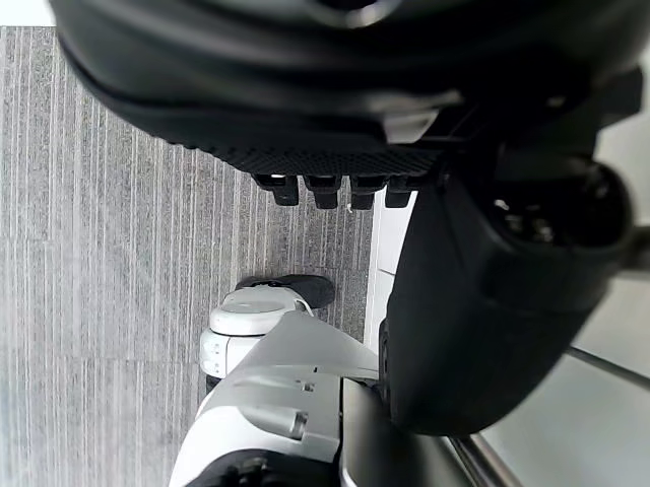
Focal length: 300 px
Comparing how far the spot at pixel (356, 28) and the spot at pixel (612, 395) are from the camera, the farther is the spot at pixel (612, 395).
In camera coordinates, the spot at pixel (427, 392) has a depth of 0.069m.
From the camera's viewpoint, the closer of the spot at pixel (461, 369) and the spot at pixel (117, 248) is the spot at pixel (461, 369).
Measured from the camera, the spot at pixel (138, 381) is 0.618m away.
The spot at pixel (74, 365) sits 0.613m from the camera.
